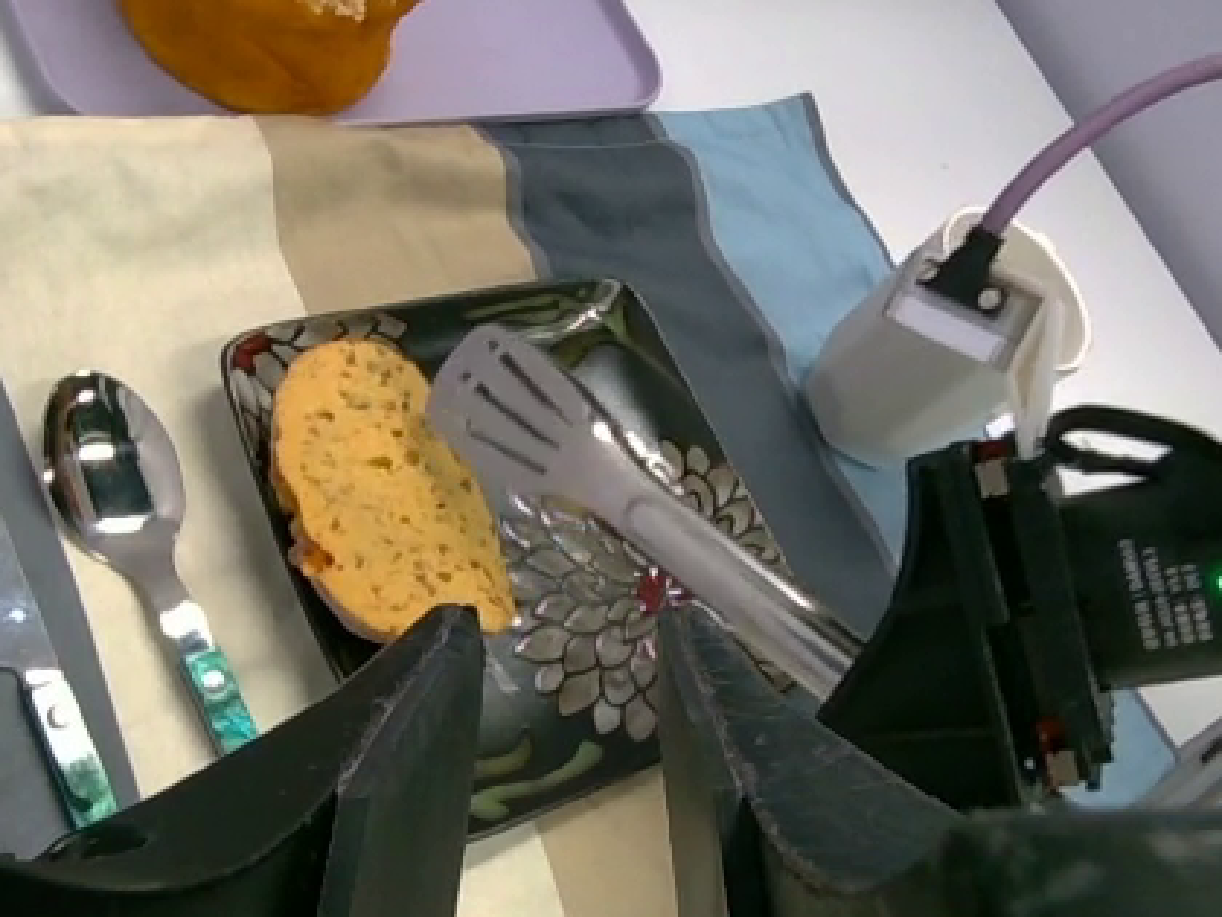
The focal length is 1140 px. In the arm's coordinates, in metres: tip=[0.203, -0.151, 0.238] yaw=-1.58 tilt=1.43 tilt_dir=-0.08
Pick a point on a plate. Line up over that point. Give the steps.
Plate: at (571, 679)
Where the gripper would land: (228, 910)
Offset right in the image ≈ 0.106 m
Offset up in the image ≈ 0.088 m
Image right, in the arm's axes = (cos(yaw), sin(yaw)) = (cos(-1.58), sin(-1.58)) = (-0.009, -1.000)
Image up, in the arm's axes = (-sin(yaw), cos(yaw)) = (1.000, -0.009)
Move = offset right × image right + offset up × image up = 0.106 × (-0.009, -1.000) + 0.088 × (1.000, -0.009) = (0.087, -0.107) m
New position = tip + move = (0.203, -0.151) + (0.087, -0.107) = (0.290, -0.258) m
Length of the move = √(0.087² + (-0.107)²) = 0.138 m
Already lined up (within 0.02 m)? 0.138 ≥ 0.02, so no
